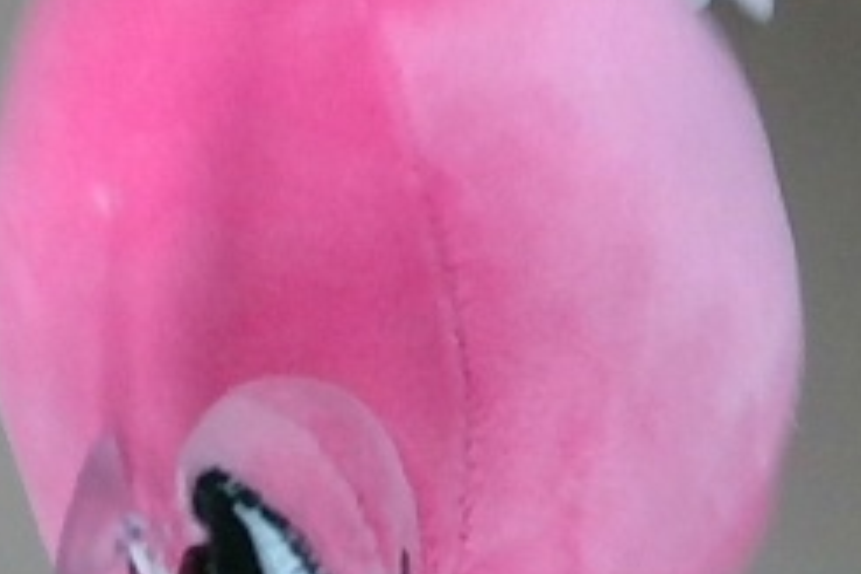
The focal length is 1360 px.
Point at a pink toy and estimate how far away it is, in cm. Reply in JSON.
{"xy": [379, 138], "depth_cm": 15.4}
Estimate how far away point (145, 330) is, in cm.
14.8
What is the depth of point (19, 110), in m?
0.157
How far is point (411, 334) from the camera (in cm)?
15.1
